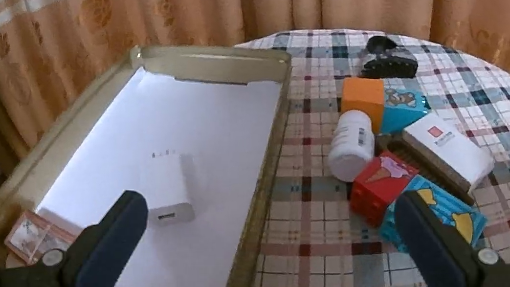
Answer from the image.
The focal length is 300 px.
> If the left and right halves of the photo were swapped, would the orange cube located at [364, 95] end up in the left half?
yes
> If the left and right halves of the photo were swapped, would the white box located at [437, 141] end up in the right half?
no
